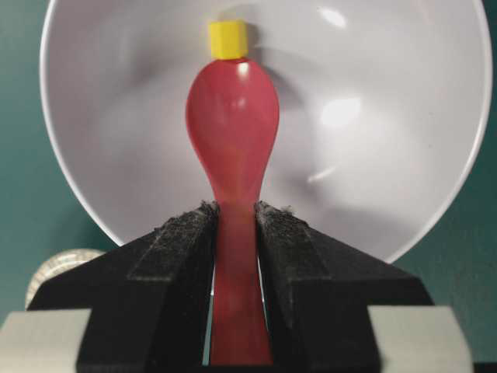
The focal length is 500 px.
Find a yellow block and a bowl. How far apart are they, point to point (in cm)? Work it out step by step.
Yellow block: pixel (229, 40), depth ≈ 20.3 cm
Bowl: pixel (404, 155), depth ≈ 20.6 cm
Gap across the image ≈ 8.5 cm
Depth gap = 20.6 - 20.3 = 0.3 cm
Straight-line distance = sqrt(gap across the image^2 + depth gap^2) = sqrt(8.5^2 + 0.3^2) = 8.5 cm
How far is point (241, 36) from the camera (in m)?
0.205
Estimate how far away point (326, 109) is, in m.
0.232
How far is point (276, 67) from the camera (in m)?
0.229
